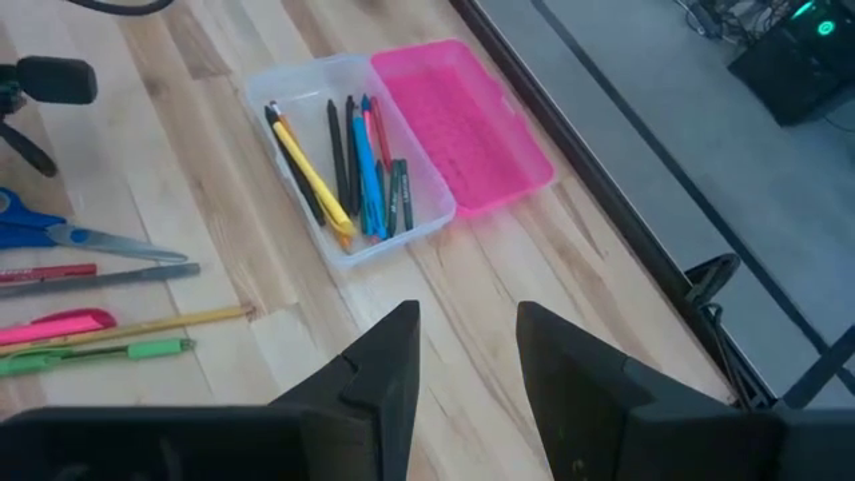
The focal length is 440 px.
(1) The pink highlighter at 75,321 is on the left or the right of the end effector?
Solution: Easy: left.
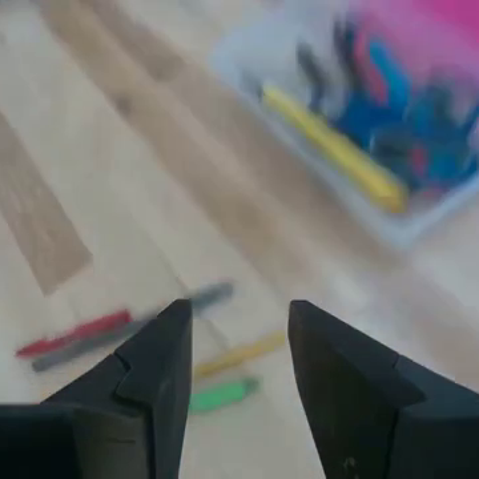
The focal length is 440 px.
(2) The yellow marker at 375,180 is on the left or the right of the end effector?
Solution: Easy: right.
